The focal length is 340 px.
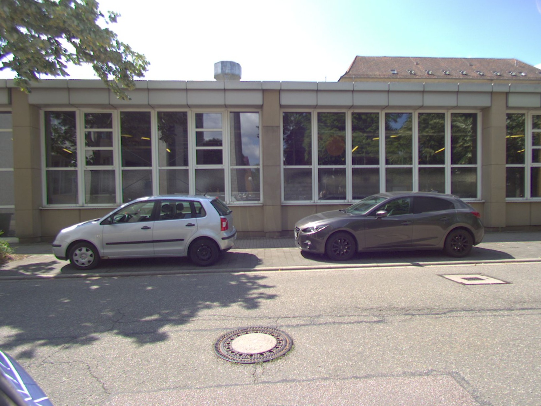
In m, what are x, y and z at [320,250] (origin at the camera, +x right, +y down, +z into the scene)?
(1.09, 1.01, 7.38)

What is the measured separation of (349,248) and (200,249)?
319 cm

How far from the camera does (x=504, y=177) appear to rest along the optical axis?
11.1 m

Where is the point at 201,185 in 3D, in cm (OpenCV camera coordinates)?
(-228, -56, 1119)

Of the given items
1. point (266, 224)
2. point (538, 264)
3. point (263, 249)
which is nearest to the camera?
point (538, 264)

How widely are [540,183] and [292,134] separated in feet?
29.9

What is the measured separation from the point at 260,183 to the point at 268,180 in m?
0.57

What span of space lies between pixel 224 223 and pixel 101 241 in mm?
2457

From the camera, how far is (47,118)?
11.2 metres

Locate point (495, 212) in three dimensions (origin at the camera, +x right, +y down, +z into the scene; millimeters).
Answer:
(7644, 317, 11205)

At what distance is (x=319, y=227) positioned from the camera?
7.27 m

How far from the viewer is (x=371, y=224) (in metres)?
7.27

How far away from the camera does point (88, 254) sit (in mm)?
6995

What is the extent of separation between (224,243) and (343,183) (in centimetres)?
667

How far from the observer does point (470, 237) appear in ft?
24.2

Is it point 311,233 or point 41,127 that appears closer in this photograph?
point 311,233

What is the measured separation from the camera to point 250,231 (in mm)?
11140

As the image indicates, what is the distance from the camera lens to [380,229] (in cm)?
727

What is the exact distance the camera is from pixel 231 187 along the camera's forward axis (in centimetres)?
1118

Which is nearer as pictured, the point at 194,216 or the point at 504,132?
the point at 194,216

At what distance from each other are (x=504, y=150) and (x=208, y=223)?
1019 centimetres

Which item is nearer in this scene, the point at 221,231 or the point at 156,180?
the point at 221,231

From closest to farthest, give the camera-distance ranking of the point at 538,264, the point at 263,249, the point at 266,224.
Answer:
the point at 538,264 → the point at 263,249 → the point at 266,224
